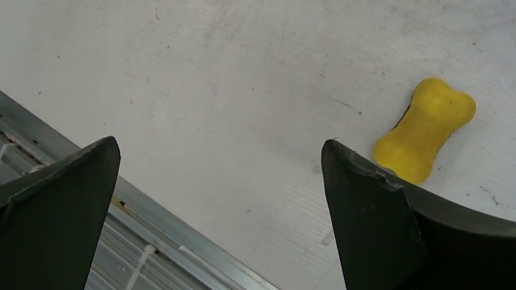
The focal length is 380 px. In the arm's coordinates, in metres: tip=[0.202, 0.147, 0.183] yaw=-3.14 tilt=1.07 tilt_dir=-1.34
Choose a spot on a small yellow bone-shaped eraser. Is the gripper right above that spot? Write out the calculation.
Small yellow bone-shaped eraser: pixel (424, 130)
Going straight down, the gripper lands at: (307, 152)
Offset right in the picture ~ 0.085 m
Offset up in the picture ~ 0.015 m
Picture right, in the arm's axes = (cos(yaw), sin(yaw)) = (cos(-3.14), sin(-3.14)) = (-1.000, -0.002)
Picture up, in the arm's axes = (-sin(yaw), cos(yaw)) = (0.002, -1.000)
Move = offset right * picture right + offset up * picture up = 0.085 * (-1.000, -0.002) + 0.015 * (0.002, -1.000) = (-0.085, -0.015) m
New position = tip + move = (0.202, 0.147) + (-0.085, -0.015) = (0.117, 0.132) m
Length of the move = sqrt((-0.085)**2 + (-0.015)**2) = 0.086 m
Lined up (within 0.02 m)? 0.086 >= 0.02, so no
